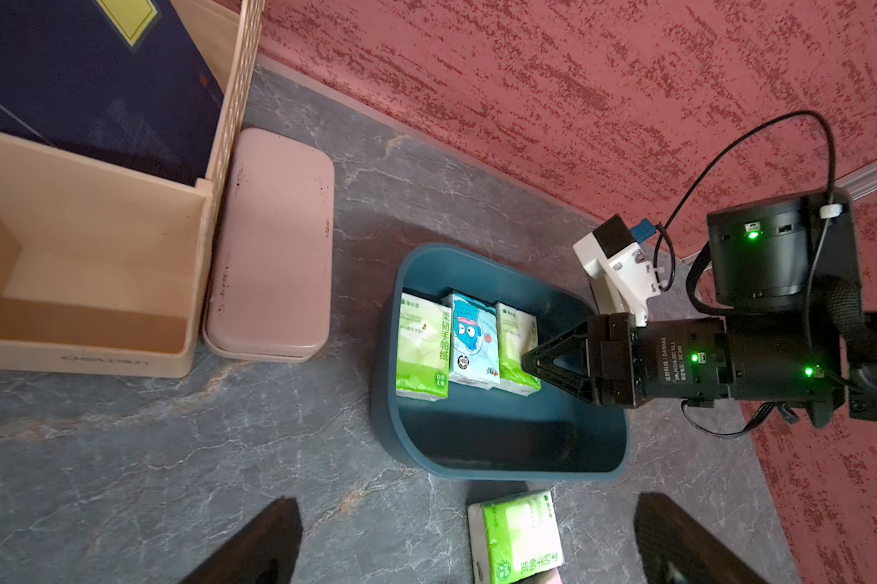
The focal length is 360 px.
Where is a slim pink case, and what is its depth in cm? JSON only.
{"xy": [271, 281], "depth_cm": 23.4}
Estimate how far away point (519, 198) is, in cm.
48.7
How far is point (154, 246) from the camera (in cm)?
19.3
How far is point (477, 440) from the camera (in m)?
0.310
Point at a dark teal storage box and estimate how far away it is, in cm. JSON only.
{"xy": [495, 434], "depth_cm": 32.3}
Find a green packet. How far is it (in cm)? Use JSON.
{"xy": [513, 523], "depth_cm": 27.3}
